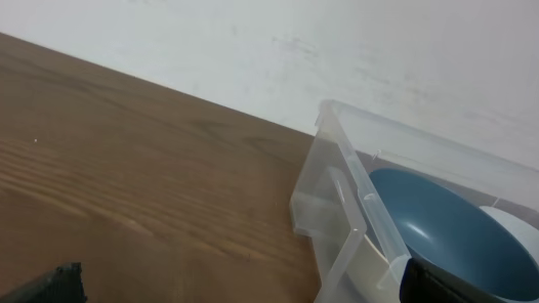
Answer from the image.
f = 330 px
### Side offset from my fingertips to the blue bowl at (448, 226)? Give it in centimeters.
Roughly 23.6cm right.

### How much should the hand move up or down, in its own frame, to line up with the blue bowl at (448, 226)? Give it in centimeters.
It's 15.6cm down.

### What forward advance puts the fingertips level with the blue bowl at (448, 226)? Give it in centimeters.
Looks like 22.7cm.

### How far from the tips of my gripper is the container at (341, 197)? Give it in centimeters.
Estimated at 19.9cm.

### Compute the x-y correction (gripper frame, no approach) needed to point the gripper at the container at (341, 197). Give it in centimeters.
Go 8.7cm right and 7.5cm down.

